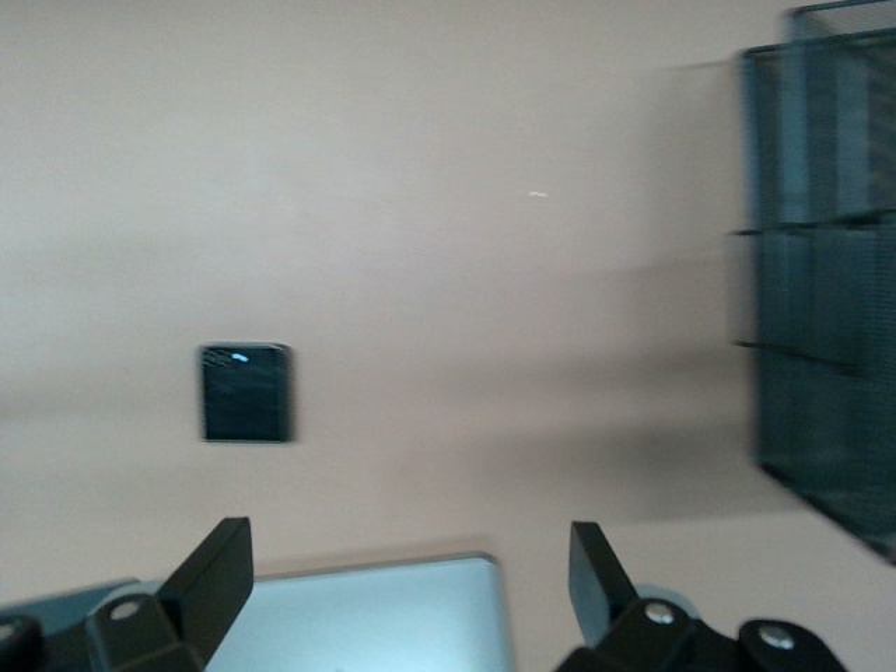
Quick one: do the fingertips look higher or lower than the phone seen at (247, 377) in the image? lower
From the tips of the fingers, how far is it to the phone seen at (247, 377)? 32.9 cm
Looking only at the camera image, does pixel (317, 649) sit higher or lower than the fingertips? lower
